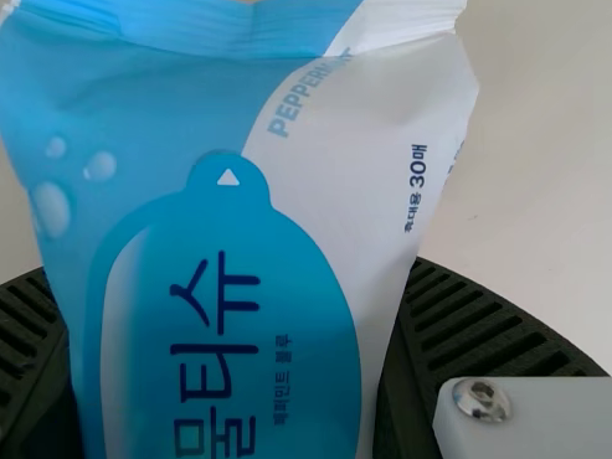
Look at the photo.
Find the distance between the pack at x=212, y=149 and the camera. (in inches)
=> 2.9
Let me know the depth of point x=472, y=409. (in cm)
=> 6.6
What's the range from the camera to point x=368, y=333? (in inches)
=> 3.3
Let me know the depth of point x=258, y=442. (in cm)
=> 8.3
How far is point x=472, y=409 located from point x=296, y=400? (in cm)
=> 3.0
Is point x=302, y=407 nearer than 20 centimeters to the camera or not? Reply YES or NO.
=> YES
